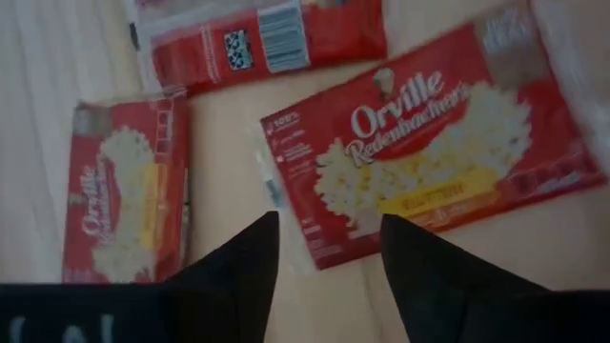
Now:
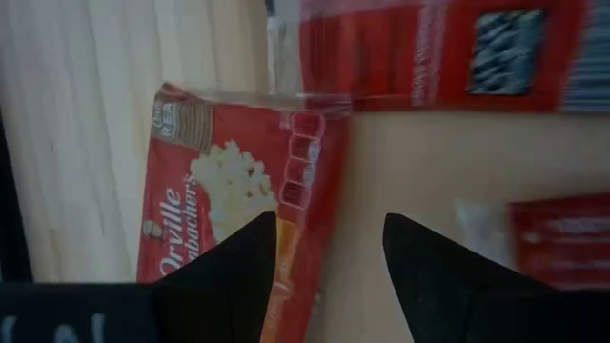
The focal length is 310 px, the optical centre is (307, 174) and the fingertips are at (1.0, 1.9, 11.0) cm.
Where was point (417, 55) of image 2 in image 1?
[206, 56]
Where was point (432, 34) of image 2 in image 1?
[208, 45]
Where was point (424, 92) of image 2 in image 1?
[213, 74]
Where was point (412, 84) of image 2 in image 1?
[207, 70]
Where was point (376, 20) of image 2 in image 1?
[184, 43]
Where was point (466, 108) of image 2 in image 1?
[235, 81]
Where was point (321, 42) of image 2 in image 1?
[163, 59]
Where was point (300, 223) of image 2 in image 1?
[167, 162]
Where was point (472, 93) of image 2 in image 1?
[233, 70]
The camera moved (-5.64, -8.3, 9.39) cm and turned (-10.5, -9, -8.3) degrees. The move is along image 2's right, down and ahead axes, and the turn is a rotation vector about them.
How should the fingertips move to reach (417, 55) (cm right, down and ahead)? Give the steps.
Same point in image 1: (206, 56)
Lens distortion: small
With the camera's turn undone = (206, 56) rotated by (10.5, 9, 8.3) degrees = (274, -20)
Disparity in x = 274 − 417 = -143 px
Pixels from centre = 274 − 307 = -33 px
Depth = (focal length × move right − pixels from centre × move ahead) / disparity = (310 × (-5.64) − (-33) × 9.39) / (-143) = (-1748.4 − (-309.87)) / (-143) = -1438.53 / (-143) = 10.1 cm
Right of the camera = (x − centre x) × depth / focal length = (417 − 307) × 10.1 / 310 = 3.6 cm
Down from the camera = (y − centre y) × depth / focal length = (55 − 174) × 10.1 / 310 = -3.9 cm
Offset = (right, down, depth) − fingertips = (3.6, -3.9, 10.1) − (1.0, 1.9, 11.0) = (2.6, -5.8, -0.9) cm
Between the fingers? no
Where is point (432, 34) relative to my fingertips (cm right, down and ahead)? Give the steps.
Same point in image 1: (208, 45)
Lens distortion: small
With the camera's turn undone = (208, 45) rotated by (10.5, 9, 8.3) degrees = (277, -33)
Disparity in x = 277 − 432 = -155 px
Pixels from centre = 277 − 307 = -30 px
Depth = (focal length × move right − pixels from centre × move ahead) / disparity = (310 × (-5.64) − (-30) × 9.39) / (-155) = (-1748.4 − (-281.7)) / (-155) = -1466.7 / (-155) = 9.5 cm
Right of the camera = (x − centre x) × depth / focal length = (432 − 307) × 9.5 / 310 = 3.8 cm
Down from the camera = (y − centre y) × depth / focal length = (34 − 174) × 9.5 / 310 = -4.3 cm
Offset = (right, down, depth) − fingertips = (3.8, -4.3, 9.5) − (1.0, 1.9, 11.0) = (2.8, -6.2, -1.5) cm
Between the fingers? no
